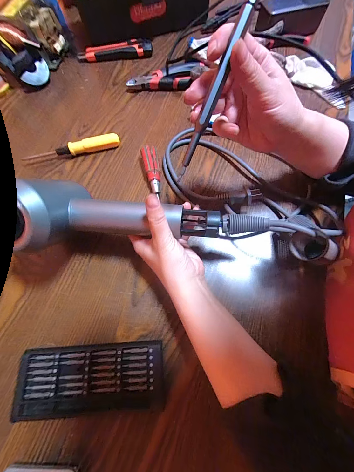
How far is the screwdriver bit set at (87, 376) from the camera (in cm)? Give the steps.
Edges: (15, 386), (163, 374)
True size across the line of sight ≈ 16.3 cm
Apparent size = √((163 - 15)² + (386 - 374)²) = 148 px
Focal length ≈ 200 px
Distance = focal length × true size / apparent size = 200 × 16.3 / 148 = 22.0 cm
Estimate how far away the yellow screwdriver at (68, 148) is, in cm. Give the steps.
Edges: (22, 160), (120, 138)
True size across the line of sight ≈ 16.8 cm
Apparent size = √((120 - 22)² + (160 - 138)²) = 100 px
Distance = focal length × true size / apparent size = 200 × 16.8 / 100 = 33.6 cm
